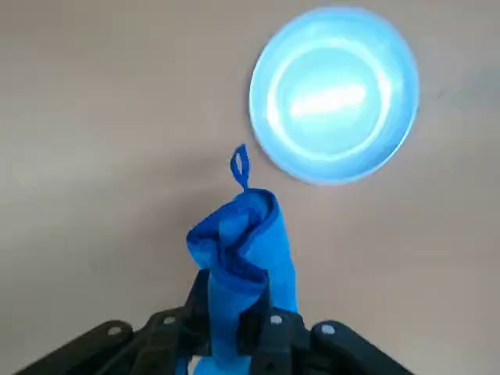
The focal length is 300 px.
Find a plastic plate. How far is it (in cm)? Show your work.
Location: (334, 94)
Edges: (249, 91), (418, 101)
Apparent size = √((418 − 249)² + (101 − 91)²) = 169 px
Actual size ≈ 19.8 cm
Distance = focal length × actual size ÷ apparent size = 300 × 19.8 ÷ 169 = 35.1 cm
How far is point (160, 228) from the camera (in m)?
0.40
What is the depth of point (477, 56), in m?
0.36
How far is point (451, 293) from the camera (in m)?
0.42
